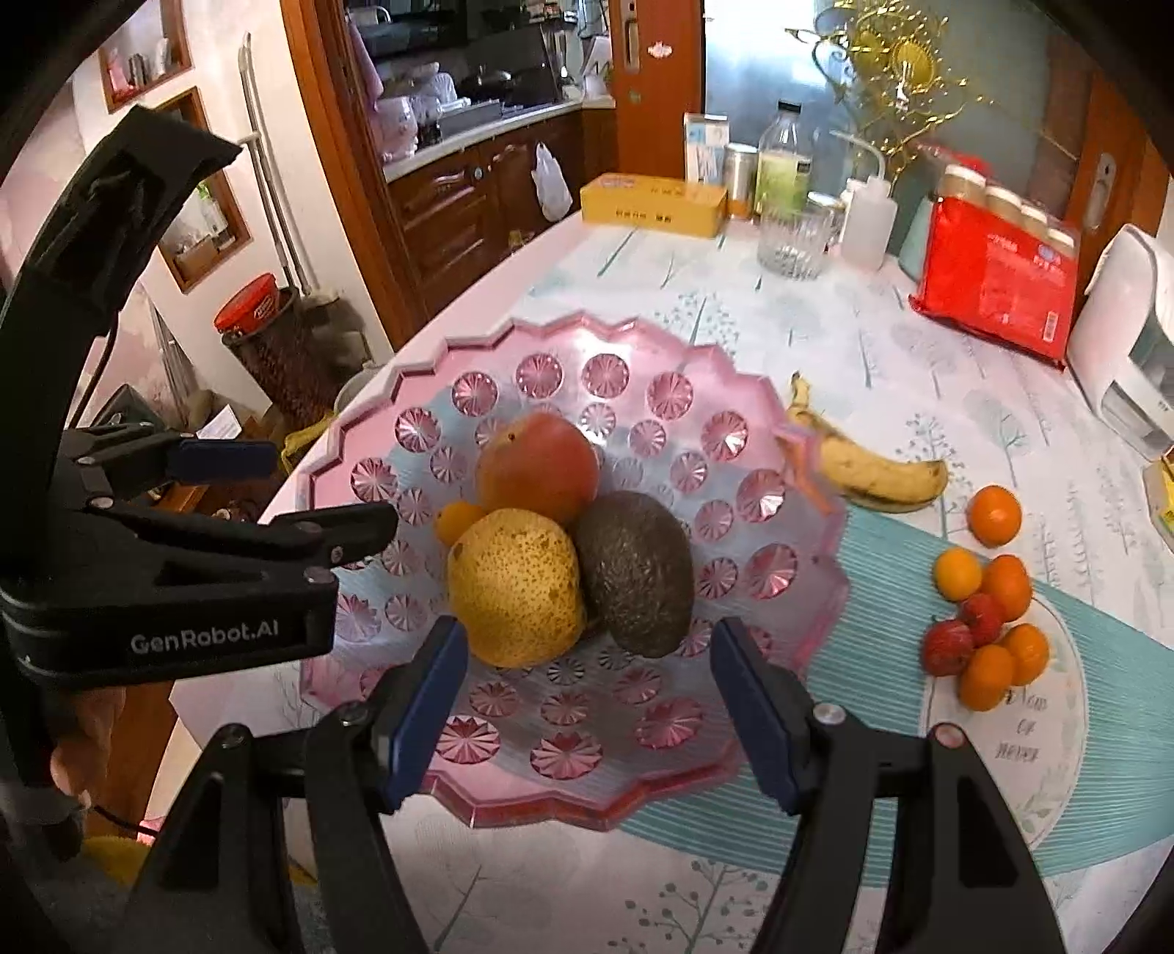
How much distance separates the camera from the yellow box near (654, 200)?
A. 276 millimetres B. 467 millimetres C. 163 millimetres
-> B.
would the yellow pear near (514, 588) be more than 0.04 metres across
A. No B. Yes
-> B.
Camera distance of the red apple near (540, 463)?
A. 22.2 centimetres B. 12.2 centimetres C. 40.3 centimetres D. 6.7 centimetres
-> A.
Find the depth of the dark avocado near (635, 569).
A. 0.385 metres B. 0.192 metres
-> B.
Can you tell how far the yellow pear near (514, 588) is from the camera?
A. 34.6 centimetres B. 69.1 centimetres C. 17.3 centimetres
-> C.
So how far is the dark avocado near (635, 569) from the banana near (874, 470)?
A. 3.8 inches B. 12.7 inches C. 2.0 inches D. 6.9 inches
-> D.
